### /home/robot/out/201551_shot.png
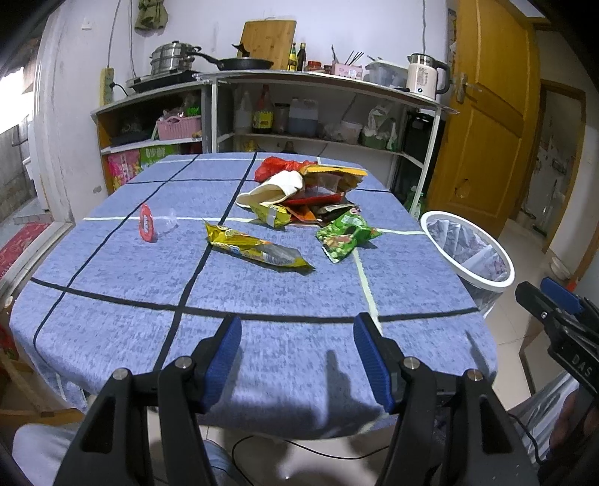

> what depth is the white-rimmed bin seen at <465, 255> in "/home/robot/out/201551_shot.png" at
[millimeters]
448 millimeters
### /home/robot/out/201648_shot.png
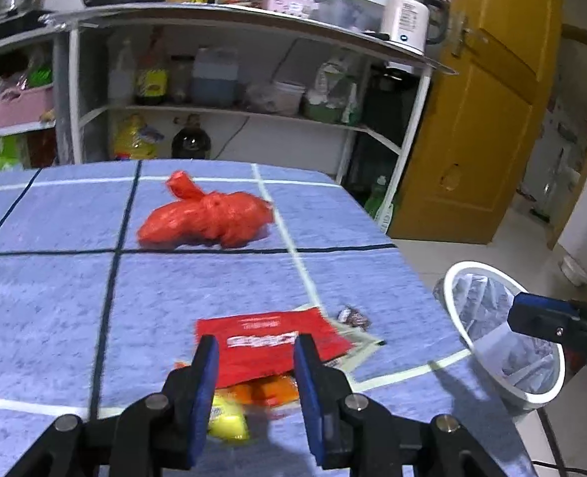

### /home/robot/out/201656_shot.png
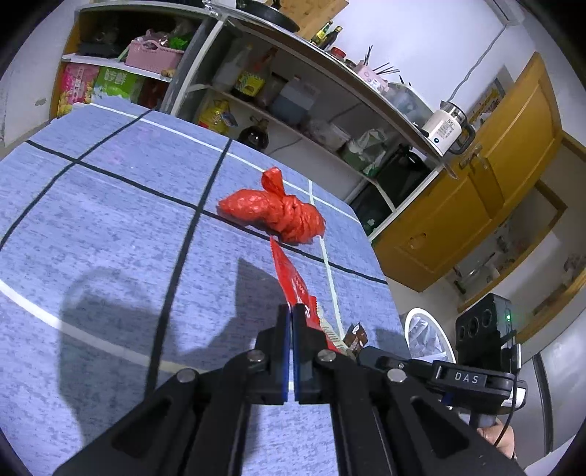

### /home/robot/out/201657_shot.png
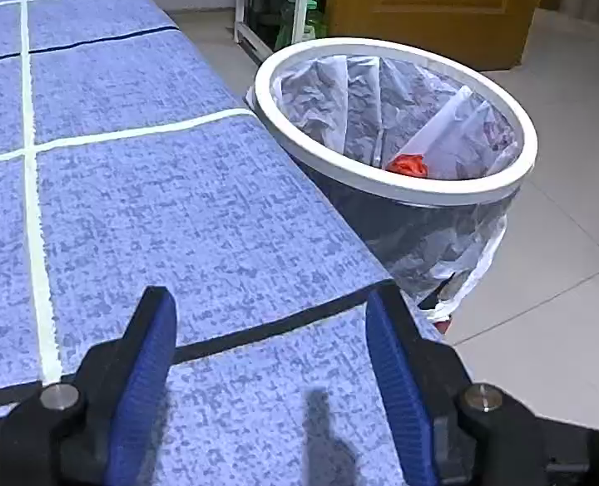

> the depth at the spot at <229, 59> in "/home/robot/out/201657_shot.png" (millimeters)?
1349 millimeters
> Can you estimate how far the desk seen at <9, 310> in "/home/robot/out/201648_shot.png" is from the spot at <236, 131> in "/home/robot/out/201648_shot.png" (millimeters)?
1161 millimeters
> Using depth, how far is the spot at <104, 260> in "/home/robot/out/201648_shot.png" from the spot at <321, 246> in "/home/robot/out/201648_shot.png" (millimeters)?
214 millimeters
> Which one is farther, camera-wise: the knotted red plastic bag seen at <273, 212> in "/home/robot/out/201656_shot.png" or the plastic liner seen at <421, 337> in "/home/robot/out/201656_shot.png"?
The plastic liner
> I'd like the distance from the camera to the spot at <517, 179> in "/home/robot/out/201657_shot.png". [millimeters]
346 millimeters
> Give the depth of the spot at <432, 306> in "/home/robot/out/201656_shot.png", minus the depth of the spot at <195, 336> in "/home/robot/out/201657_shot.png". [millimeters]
1395 millimeters
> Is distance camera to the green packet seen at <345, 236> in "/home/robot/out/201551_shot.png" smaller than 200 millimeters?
Nope
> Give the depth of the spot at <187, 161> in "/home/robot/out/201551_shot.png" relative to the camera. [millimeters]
512 millimeters
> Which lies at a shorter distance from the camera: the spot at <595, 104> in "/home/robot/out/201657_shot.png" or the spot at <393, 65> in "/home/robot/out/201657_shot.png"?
The spot at <393, 65> in "/home/robot/out/201657_shot.png"
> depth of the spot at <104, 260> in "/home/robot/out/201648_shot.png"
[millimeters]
230 millimeters
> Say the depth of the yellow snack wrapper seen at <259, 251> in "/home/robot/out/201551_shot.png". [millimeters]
220 millimeters
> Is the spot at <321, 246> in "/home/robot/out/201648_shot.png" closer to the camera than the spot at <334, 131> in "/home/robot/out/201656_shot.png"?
Yep
